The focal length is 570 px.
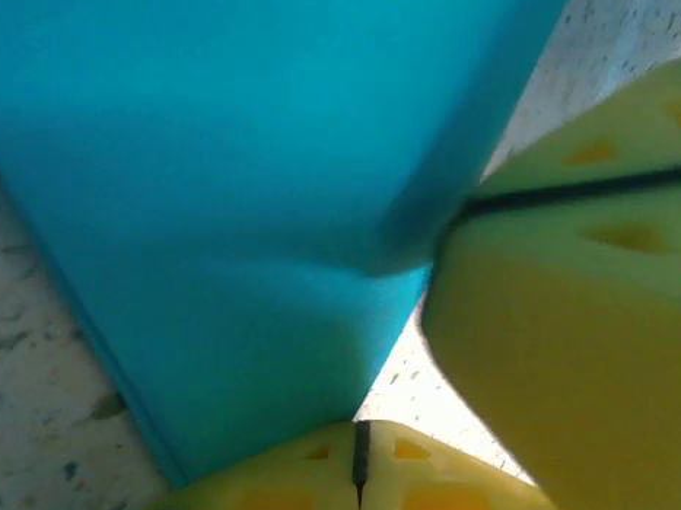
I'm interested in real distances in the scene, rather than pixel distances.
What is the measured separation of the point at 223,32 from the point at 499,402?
0.038 meters

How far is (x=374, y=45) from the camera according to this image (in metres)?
0.053

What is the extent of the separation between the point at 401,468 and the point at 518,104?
5.4 cm

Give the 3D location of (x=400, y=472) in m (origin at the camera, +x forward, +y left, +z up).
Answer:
(0.072, -0.008, -0.027)

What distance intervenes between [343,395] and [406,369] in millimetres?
20

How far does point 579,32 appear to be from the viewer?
0.280 ft

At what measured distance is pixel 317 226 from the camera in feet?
0.197

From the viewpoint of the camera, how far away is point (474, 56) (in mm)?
63

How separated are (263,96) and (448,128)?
1.06 inches

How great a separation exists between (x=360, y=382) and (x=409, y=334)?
0.047ft

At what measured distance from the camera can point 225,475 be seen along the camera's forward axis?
71 mm

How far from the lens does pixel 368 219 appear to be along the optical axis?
6.5 centimetres

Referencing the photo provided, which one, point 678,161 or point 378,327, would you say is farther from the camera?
point 378,327

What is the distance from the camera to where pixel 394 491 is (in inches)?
2.66

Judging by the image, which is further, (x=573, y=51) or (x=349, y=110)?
(x=573, y=51)

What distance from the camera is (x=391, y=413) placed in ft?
0.341

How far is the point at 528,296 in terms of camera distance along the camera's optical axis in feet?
0.144

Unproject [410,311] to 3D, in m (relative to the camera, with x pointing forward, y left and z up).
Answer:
(0.084, -0.010, -0.008)

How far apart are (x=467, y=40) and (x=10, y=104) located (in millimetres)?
45

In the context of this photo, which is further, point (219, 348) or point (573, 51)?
point (573, 51)

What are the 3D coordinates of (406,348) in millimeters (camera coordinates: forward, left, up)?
(96, -11, -16)
